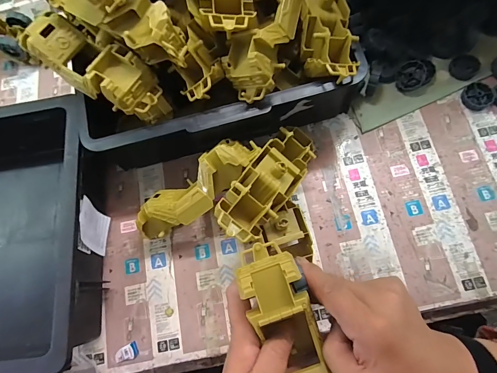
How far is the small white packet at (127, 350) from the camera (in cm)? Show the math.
Endpoints: (115, 360), (138, 347)
Actual size: about 3.3 cm
Apparent size = sqrt((138 - 115)^2 + (360 - 347)^2) = 26 px
Focal length: about 310 px
Depth = focal length * actual size / apparent size = 310 * 3.3 / 26 = 39.3 cm
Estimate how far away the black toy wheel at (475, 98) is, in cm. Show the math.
Endpoints: (460, 96), (494, 96)
Actual size: about 4.7 cm
Apparent size = 494 - 460 = 34 px
Depth = focal length * actual size / apparent size = 310 * 4.7 / 34 = 42.9 cm
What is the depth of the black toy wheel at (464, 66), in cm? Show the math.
Endpoints: (448, 67), (480, 67)
Actual size: about 4.6 cm
Apparent size = 480 - 448 = 32 px
Depth = focal length * actual size / apparent size = 310 * 4.6 / 32 = 44.6 cm
